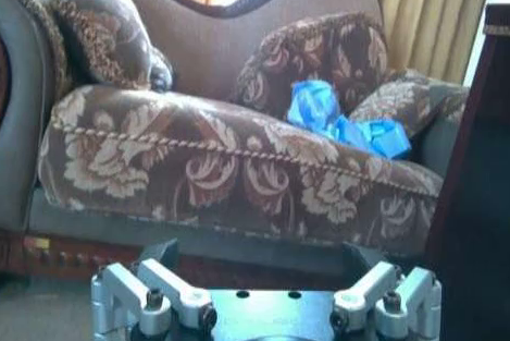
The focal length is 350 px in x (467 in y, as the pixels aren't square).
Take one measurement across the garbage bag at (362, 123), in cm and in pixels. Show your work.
Real size ≈ 44.6 cm
Edges: (292, 96), (408, 141)
Size in pixels = √((408 - 292)² + (141 - 96)²) = 124 px
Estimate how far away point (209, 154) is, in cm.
90.5
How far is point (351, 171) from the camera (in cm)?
105.0
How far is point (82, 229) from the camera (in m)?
0.915
